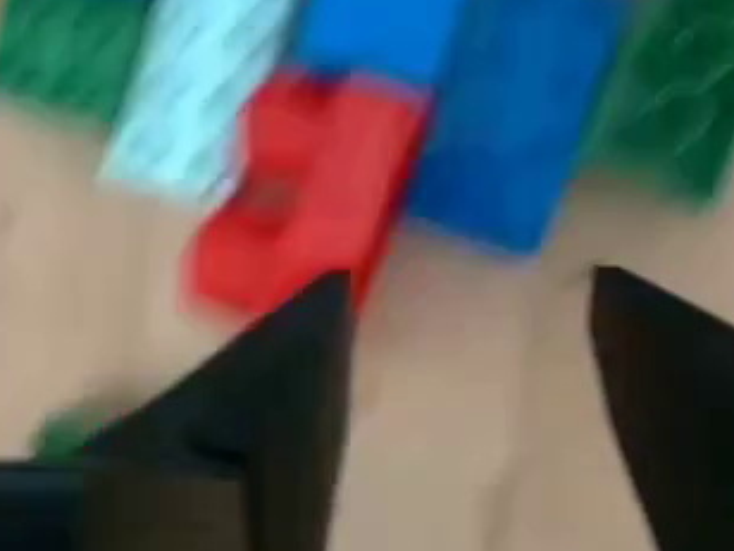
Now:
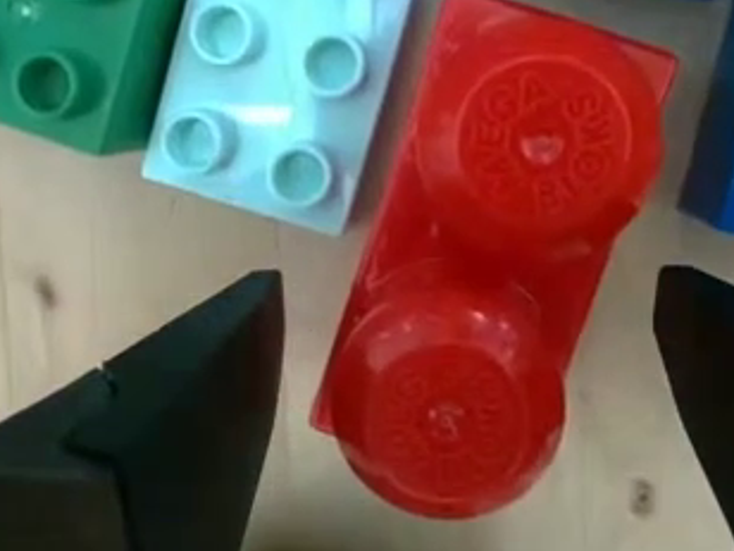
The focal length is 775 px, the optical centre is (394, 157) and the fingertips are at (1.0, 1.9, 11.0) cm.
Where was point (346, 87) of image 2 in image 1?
[227, 116]
